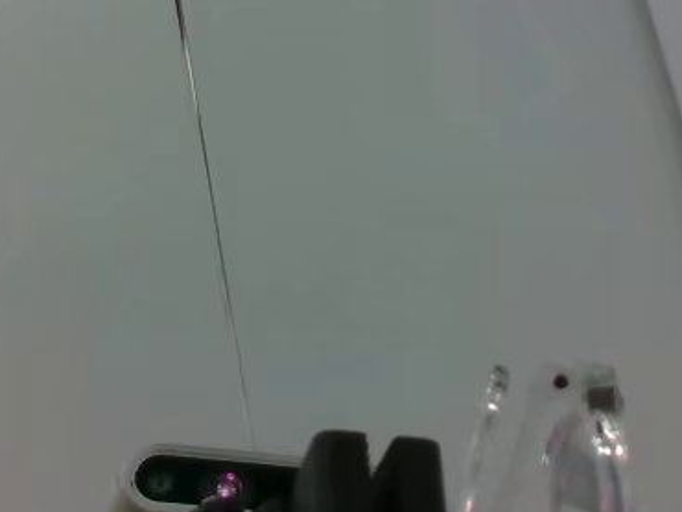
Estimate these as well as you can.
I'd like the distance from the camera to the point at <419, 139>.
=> 83.9 cm
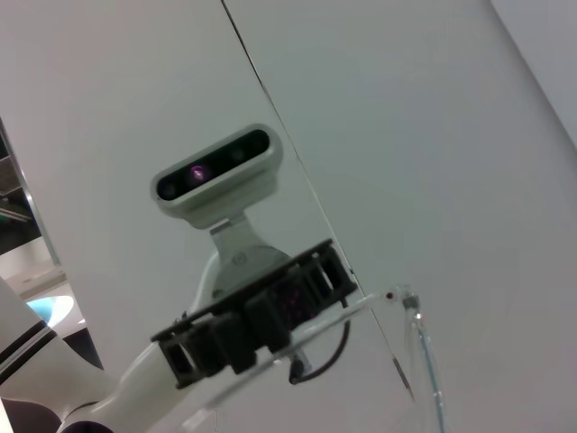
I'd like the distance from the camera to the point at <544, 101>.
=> 81.8 cm
